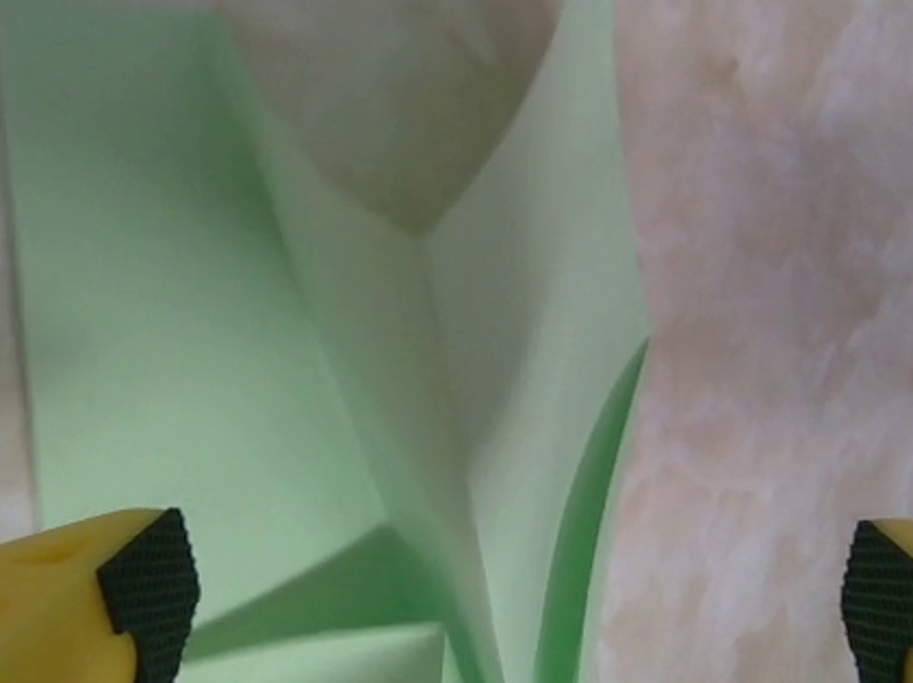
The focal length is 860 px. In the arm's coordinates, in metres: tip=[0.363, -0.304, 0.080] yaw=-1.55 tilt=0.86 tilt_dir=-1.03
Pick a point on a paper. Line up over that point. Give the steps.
Paper: at (380, 413)
Going straight down, the gripper lands at: (245, 437)
Gap right in the image: about 0.026 m
Gap up in the image: about -0.001 m
Image right, in the arm's axes = (cos(yaw), sin(yaw)) = (cos(-1.55), sin(-1.55)) = (0.021, -1.000)
Image up, in the arm's axes = (-sin(yaw), cos(yaw)) = (1.000, 0.021)
Move = gap right * image right + gap up * image up = 0.026 * (0.021, -1.000) + (-0.001) * (1.000, 0.021) = (0.000, -0.026) m
Target = tip + move = (0.363, -0.304) + (0.000, -0.026) = (0.363, -0.330) m
Distance to move = sqrt(0.000^2 + (-0.026)^2) = 0.026 m
Lined up already (within 0.02 m)? 0.026 >= 0.02, so no
